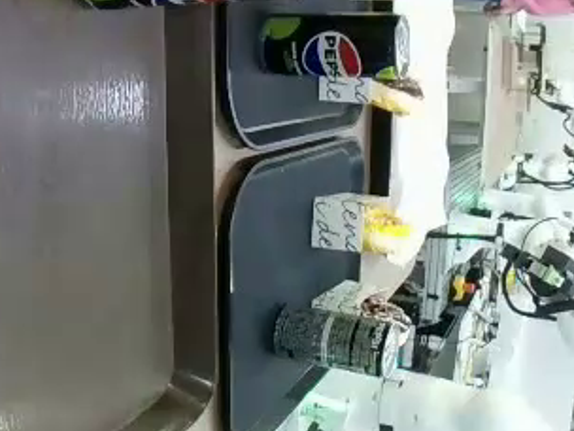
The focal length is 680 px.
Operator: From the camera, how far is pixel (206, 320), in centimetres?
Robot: 47.0
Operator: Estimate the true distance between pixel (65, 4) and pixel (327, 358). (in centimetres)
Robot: 38.5
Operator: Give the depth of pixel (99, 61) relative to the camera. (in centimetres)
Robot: 36.9
